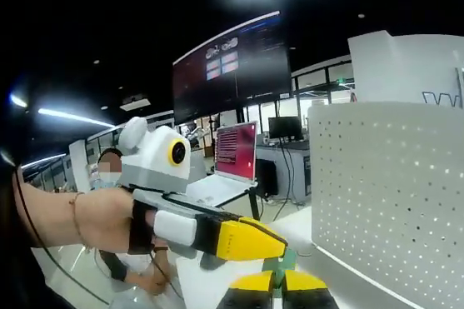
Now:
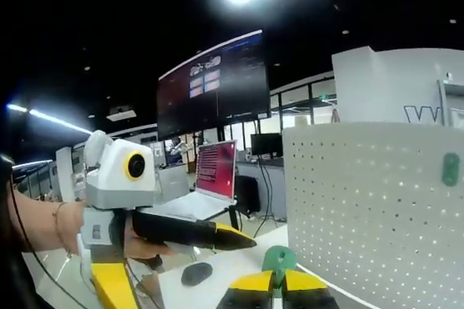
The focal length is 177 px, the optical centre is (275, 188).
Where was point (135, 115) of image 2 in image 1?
[149, 103]
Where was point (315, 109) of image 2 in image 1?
[332, 93]
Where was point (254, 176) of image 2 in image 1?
[272, 160]
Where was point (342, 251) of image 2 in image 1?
[368, 235]
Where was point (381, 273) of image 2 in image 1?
[406, 260]
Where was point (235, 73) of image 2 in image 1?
[253, 55]
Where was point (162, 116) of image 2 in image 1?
[179, 100]
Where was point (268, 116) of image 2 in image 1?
[290, 96]
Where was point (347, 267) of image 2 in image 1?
[372, 252]
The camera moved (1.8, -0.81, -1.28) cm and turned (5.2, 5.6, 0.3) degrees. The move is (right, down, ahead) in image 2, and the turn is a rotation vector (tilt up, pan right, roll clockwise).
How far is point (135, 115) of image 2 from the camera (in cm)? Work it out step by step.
In image 1: (149, 103)
Lens distortion: too large to triangulate
Estimated depth ≈ 430.0 cm
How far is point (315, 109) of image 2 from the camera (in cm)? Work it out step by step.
In image 1: (332, 93)
Lens distortion: too large to triangulate
Estimated depth ≈ 389.8 cm
